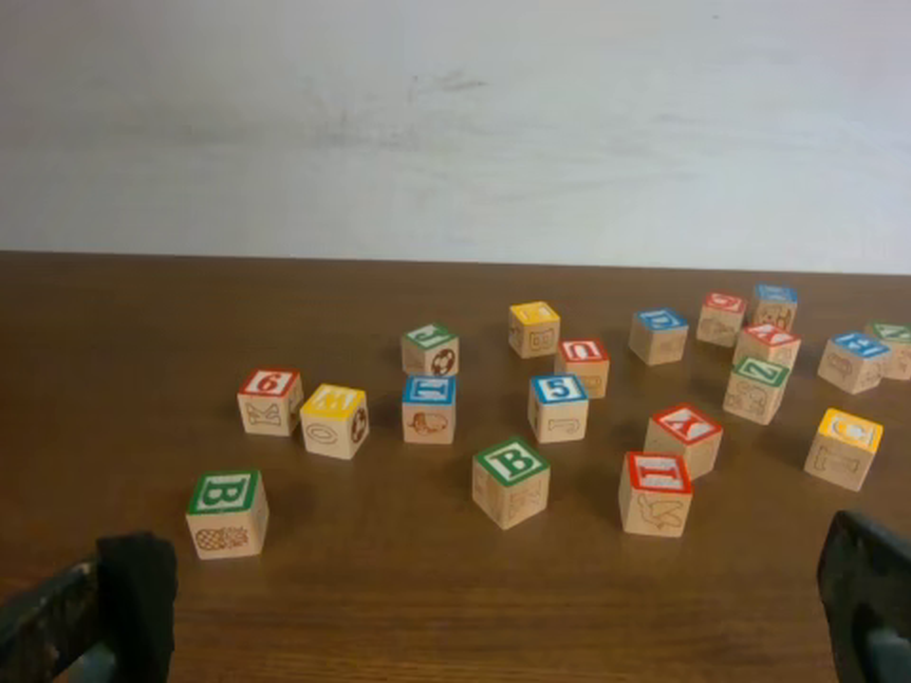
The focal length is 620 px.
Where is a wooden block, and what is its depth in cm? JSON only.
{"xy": [226, 509], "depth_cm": 29.0}
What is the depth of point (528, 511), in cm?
32.5
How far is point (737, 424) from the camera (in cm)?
40.4
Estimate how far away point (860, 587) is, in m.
0.08
